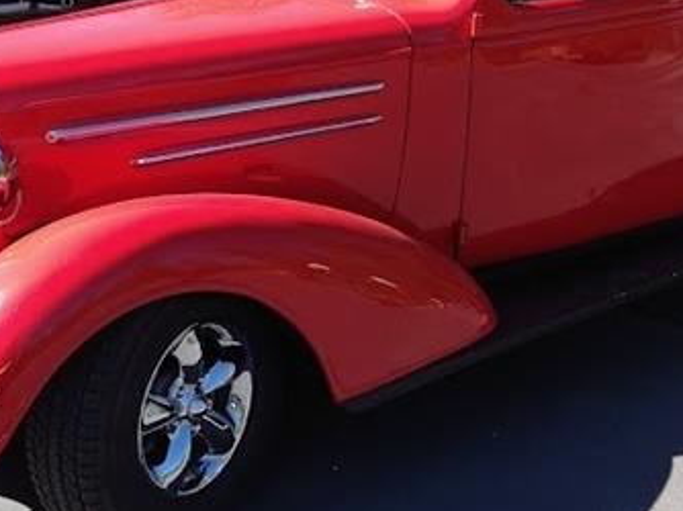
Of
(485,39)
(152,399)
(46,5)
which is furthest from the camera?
(46,5)

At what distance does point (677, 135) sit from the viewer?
172 inches

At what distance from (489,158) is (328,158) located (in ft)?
2.06

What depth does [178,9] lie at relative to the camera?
149 inches

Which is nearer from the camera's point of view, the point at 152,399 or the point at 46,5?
the point at 152,399

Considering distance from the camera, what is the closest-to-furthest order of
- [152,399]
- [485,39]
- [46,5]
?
1. [152,399]
2. [485,39]
3. [46,5]

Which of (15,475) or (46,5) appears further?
(46,5)

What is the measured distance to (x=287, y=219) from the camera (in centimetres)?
328

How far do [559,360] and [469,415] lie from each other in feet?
2.01

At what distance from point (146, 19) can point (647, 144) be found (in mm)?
1931

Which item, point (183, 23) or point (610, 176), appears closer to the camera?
point (183, 23)

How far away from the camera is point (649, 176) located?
4.37 metres

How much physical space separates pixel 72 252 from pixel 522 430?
1790 mm

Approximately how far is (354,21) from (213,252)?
101 cm

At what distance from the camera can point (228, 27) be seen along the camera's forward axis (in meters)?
3.55

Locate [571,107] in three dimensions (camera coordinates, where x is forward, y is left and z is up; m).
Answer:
(4.04, -0.82, 0.53)

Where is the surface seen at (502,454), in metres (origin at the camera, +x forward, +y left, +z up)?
(3.84, -0.53, -0.66)

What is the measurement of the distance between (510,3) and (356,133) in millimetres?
729

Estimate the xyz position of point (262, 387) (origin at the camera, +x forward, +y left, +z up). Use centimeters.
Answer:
(339, 23, -38)

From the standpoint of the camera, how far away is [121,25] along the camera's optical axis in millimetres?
3554

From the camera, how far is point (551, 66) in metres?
3.94

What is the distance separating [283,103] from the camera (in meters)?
3.50

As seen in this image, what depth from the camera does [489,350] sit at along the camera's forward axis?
3.66m
